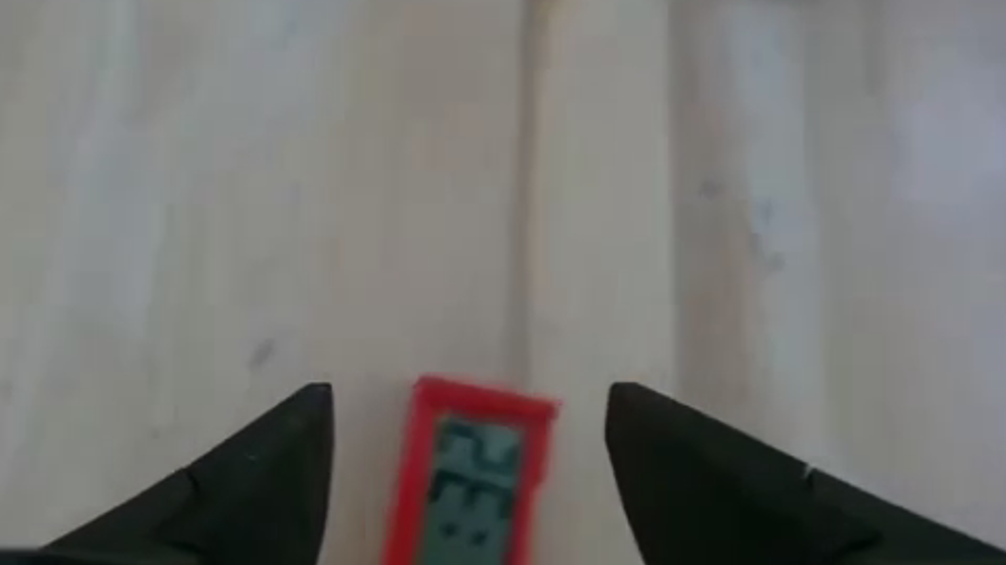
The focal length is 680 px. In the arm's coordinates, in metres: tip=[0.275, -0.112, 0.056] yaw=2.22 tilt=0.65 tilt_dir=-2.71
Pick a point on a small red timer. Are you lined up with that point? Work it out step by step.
Small red timer: at (467, 517)
Where the gripper would land if it went straight down: (414, 429)
Error right in the picture ≈ 0.012 m
Error up in the picture ≈ -0.020 m
Picture right, in the arm's axes = (cos(yaw), sin(yaw)) = (cos(2.22), sin(2.22)) = (-0.605, 0.797)
Picture up, in the arm's axes = (-sin(yaw), cos(yaw)) = (-0.797, -0.605)
Move = error right * picture right + error up * picture up = 0.012 * (-0.605, 0.797) + (-0.020) * (-0.797, -0.605) = (0.009, 0.022) m
Target = tip + move = (0.275, -0.112) + (0.009, 0.022) = (0.284, -0.090) m
Length of the move = sqrt(0.009^2 + 0.022^2) = 0.024 m
Lined up (within 0.02 m)? 0.024 >= 0.02, so no
